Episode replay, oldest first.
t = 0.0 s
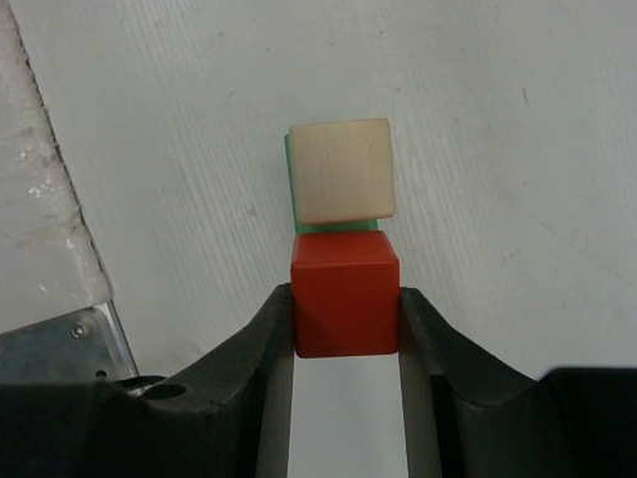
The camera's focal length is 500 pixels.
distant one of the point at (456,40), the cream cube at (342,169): the point at (456,40)
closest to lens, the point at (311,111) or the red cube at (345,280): the red cube at (345,280)
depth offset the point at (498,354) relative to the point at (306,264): 7 inches
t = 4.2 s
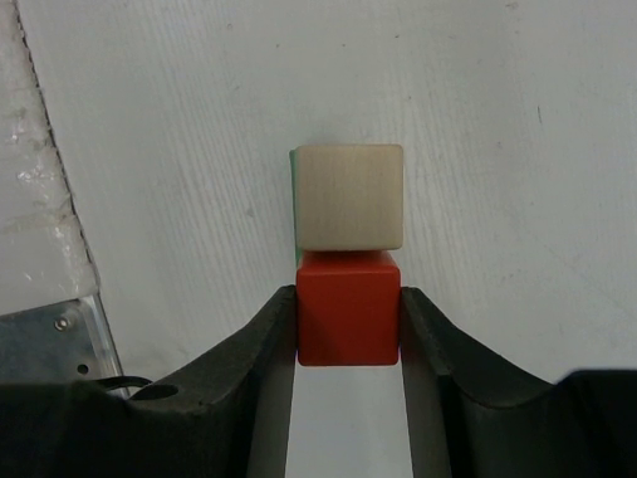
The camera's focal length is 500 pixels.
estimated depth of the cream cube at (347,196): 5 inches
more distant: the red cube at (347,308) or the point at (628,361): the point at (628,361)
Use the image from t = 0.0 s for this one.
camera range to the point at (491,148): 11 inches
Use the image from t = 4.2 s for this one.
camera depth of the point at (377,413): 12 inches
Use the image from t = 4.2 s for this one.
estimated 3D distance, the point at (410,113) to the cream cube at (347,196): 6 inches
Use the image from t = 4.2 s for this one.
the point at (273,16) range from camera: 11 inches
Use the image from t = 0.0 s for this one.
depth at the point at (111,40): 11 inches
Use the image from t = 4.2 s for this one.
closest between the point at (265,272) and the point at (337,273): the point at (337,273)
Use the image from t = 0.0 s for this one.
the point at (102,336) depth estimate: 12 inches
